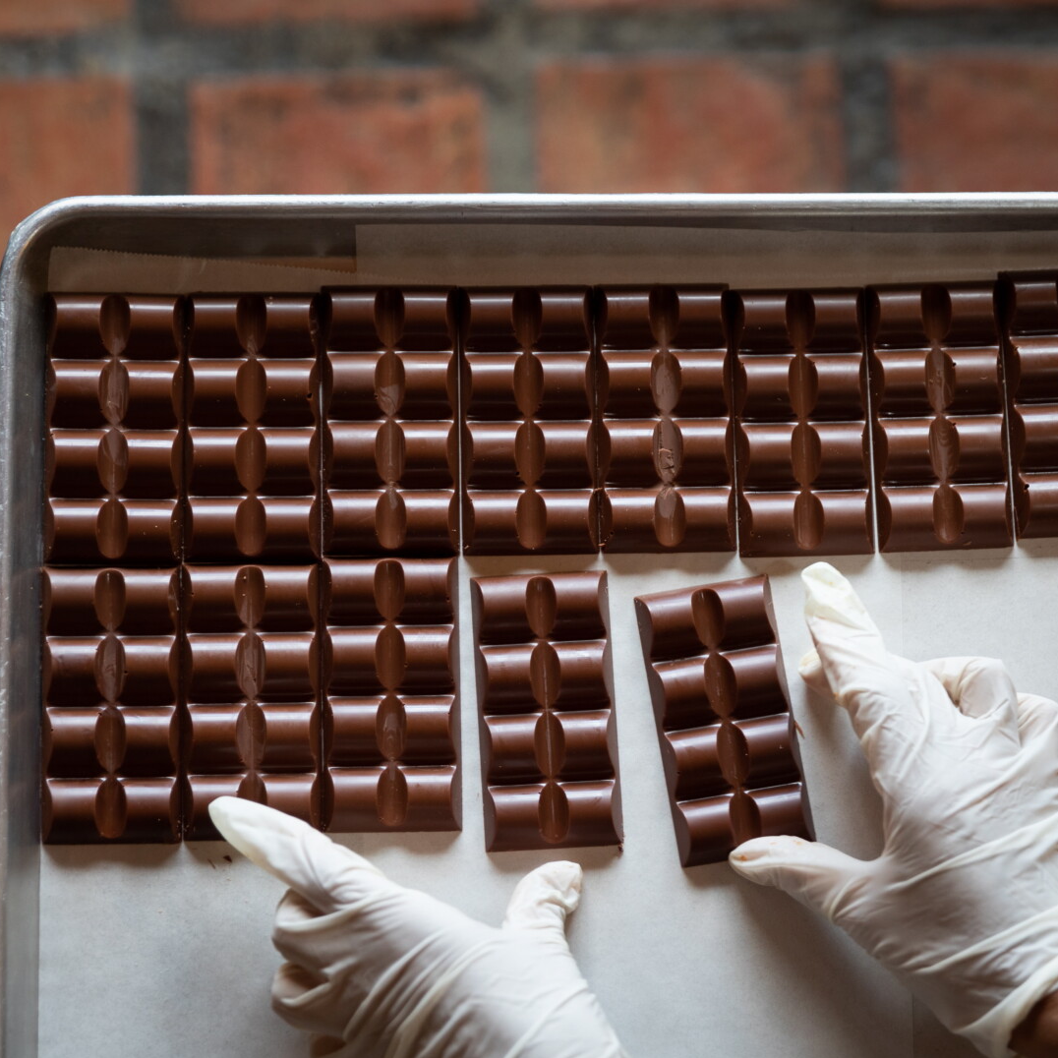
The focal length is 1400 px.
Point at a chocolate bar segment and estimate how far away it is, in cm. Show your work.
Pixel: (723, 716)
Edges: (700, 587), (742, 840)
Size in the image = √((742 - 700)² + (840 - 587)²) = 256 px
Real size ≈ 9.2 cm
Distance from the camera = focal length · real size / size in the image = 1400 · 9.2 / 256 = 50.3 cm
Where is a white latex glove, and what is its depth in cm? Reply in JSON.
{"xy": [946, 829], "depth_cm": 48.1}
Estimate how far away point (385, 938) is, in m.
0.473
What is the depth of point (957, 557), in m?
0.513
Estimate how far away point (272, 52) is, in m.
0.602
